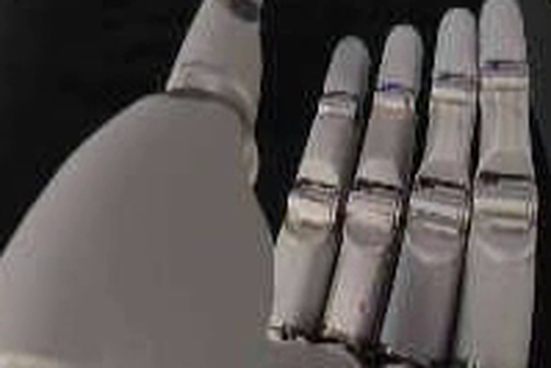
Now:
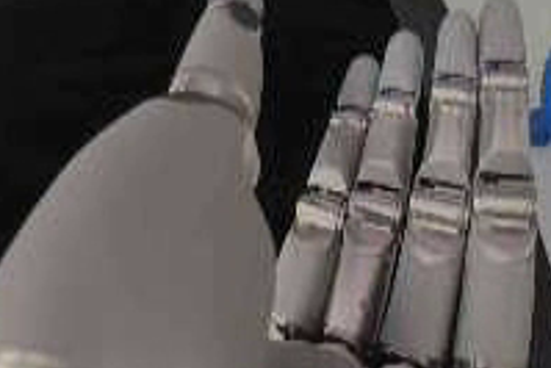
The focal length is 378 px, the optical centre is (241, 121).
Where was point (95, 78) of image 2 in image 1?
[165, 42]
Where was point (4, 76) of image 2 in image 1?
[74, 47]
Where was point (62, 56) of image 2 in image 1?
[130, 23]
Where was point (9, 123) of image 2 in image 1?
[81, 92]
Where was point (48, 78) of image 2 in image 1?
[118, 46]
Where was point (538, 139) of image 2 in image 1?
out of view
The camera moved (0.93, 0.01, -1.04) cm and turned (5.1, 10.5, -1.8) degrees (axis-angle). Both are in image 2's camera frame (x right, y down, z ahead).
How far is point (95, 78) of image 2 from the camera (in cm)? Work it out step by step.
Match in image 1: (165, 42)
Lens distortion: too large to triangulate
Estimated depth: about 98.2 cm
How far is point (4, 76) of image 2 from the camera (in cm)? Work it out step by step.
Match in image 1: (74, 47)
Lens distortion: too large to triangulate
Estimated depth: about 101.4 cm
